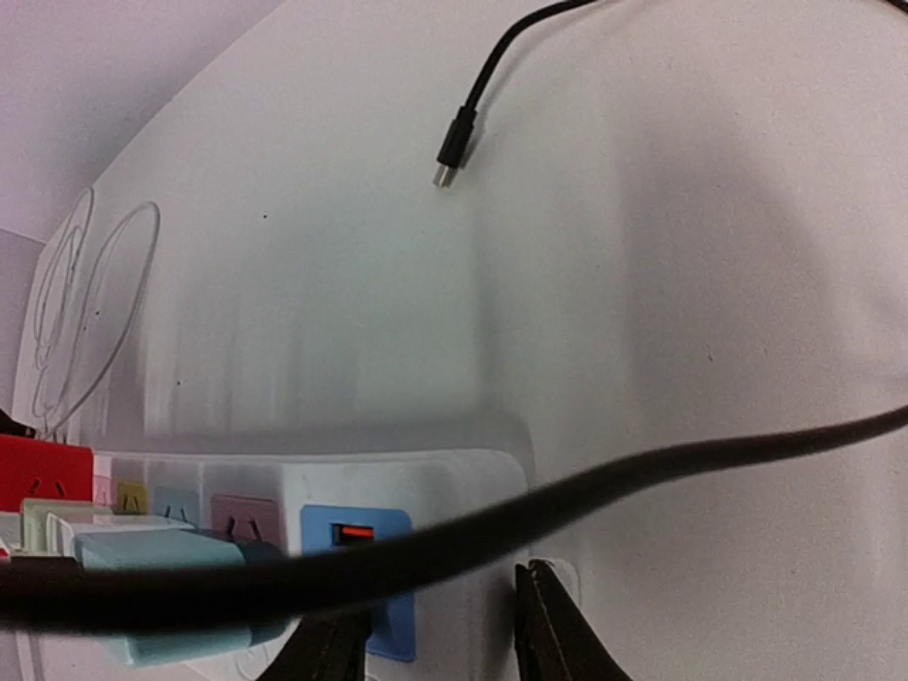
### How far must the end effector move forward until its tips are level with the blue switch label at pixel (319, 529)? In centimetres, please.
1.6 cm

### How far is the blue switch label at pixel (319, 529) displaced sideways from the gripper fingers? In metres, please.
left by 0.028 m

